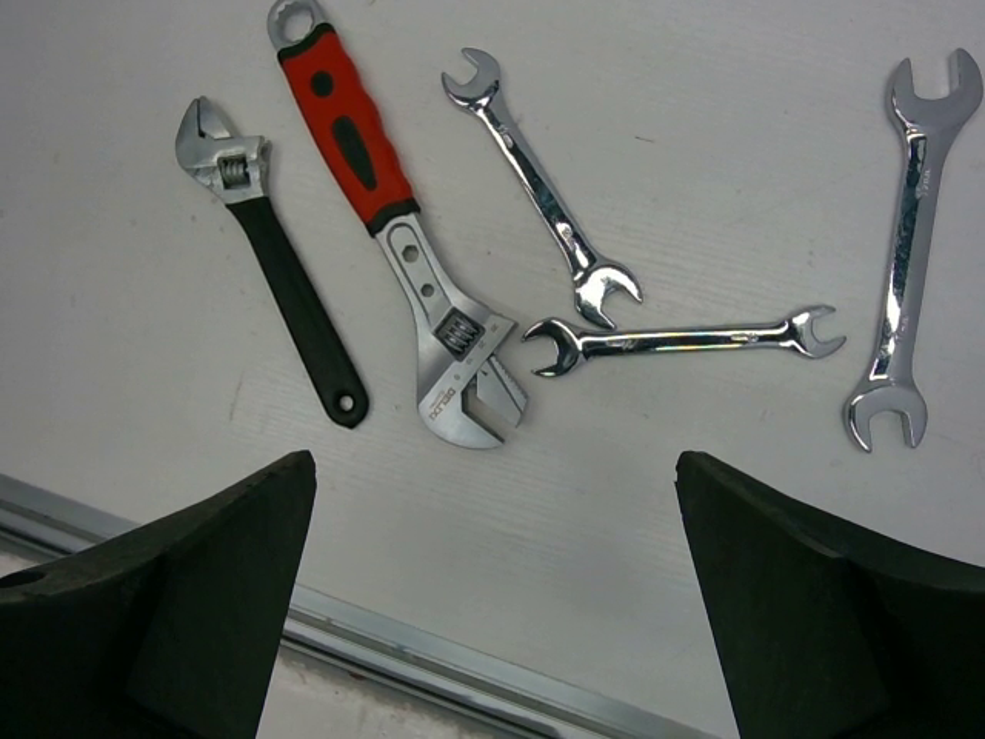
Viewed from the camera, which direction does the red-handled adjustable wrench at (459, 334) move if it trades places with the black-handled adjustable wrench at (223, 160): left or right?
left
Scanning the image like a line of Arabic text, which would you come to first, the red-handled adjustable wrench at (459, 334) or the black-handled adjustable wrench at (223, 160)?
the red-handled adjustable wrench
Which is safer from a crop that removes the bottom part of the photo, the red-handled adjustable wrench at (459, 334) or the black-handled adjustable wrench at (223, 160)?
the black-handled adjustable wrench
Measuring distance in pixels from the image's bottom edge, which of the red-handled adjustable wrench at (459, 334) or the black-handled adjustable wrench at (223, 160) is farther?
the black-handled adjustable wrench
